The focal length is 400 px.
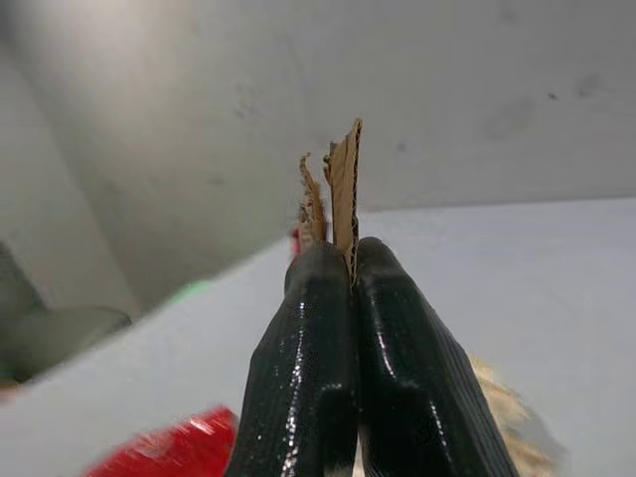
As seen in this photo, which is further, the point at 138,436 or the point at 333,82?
the point at 333,82

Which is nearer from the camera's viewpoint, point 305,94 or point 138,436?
point 138,436

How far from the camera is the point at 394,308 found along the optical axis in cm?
6.6

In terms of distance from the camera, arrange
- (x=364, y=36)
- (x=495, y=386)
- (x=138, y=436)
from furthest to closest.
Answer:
1. (x=364, y=36)
2. (x=138, y=436)
3. (x=495, y=386)

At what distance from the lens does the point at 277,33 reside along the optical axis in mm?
828

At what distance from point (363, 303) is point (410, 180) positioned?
79.8cm

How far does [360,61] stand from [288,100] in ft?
0.56

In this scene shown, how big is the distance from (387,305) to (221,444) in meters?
0.25

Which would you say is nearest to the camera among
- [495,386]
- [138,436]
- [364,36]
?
[495,386]

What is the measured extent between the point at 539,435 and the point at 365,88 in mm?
704

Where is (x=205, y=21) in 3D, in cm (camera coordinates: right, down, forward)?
(-25.5, -48.4, 91.7)

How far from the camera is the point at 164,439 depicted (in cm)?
29.0

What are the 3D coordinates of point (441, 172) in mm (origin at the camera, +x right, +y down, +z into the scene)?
(253, -124, 818)

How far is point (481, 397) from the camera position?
6.2cm

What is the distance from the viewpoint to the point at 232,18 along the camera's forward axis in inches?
34.20

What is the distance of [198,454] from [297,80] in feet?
2.42

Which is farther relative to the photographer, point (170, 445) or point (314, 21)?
point (314, 21)

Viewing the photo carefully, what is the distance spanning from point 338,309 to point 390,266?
0.02m

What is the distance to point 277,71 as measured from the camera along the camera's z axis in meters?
0.86

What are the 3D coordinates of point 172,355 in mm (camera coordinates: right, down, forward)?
(-174, 147, 485)

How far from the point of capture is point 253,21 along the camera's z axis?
84.4 centimetres

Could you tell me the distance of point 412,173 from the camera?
832 mm

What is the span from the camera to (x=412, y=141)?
0.82m
